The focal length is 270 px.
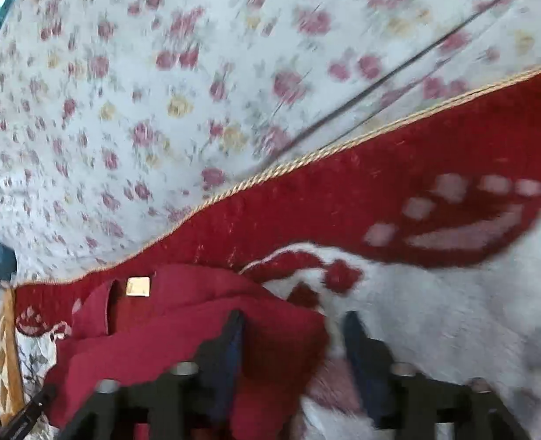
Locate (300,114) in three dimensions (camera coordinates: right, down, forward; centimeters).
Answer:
(2.3, -8.8, 21.1)

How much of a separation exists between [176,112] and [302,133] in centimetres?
12.1

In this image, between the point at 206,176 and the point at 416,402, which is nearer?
the point at 416,402

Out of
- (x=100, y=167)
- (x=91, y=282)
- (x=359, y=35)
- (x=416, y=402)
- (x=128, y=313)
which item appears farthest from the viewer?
(x=91, y=282)

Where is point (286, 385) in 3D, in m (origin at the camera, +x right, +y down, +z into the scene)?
(0.007, 0.081, 0.114)

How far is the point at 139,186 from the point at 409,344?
0.300 m

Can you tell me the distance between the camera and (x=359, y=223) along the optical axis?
0.554 feet

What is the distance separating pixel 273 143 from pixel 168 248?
165 millimetres

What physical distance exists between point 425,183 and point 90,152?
359 millimetres

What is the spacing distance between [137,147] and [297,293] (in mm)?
229

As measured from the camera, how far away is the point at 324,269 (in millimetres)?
155

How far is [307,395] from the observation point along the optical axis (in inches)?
4.50

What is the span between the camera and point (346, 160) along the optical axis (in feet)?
0.698

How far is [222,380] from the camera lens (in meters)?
0.076

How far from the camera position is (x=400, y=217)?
154mm

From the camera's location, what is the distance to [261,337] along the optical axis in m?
0.122

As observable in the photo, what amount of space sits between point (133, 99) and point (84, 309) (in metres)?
0.272

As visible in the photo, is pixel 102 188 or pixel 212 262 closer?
pixel 212 262

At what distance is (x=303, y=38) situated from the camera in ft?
0.590

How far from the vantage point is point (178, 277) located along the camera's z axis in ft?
0.698

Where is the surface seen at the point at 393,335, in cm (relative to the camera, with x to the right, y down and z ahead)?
(6.0, 5.6, 11.3)

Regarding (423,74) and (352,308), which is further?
(423,74)

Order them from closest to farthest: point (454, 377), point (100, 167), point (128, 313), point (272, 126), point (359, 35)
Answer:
point (454, 377) < point (359, 35) < point (272, 126) < point (128, 313) < point (100, 167)
